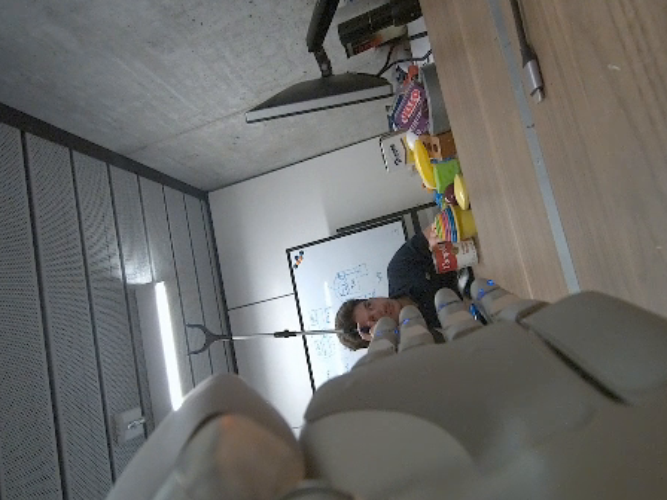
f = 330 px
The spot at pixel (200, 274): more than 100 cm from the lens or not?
Yep.
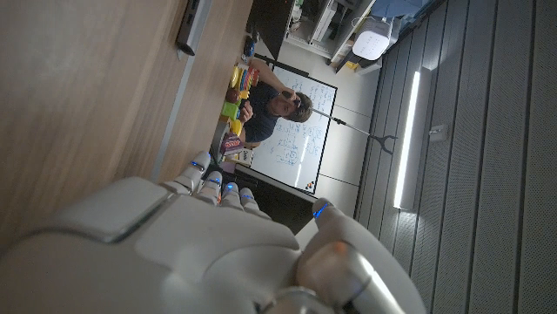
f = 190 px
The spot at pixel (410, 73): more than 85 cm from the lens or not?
Yep.
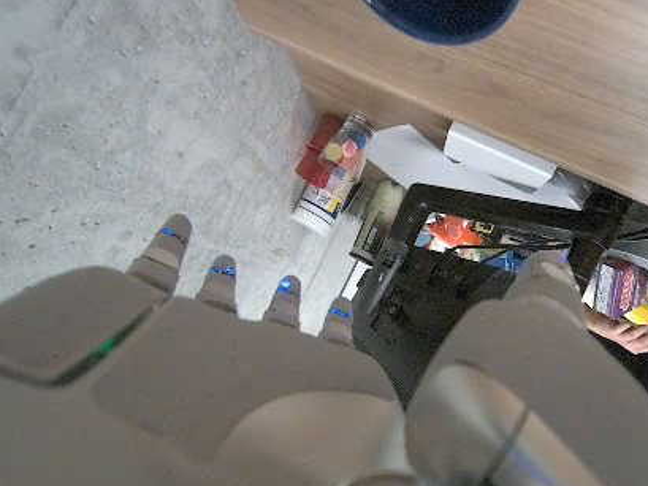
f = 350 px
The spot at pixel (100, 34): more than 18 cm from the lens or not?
Yep.
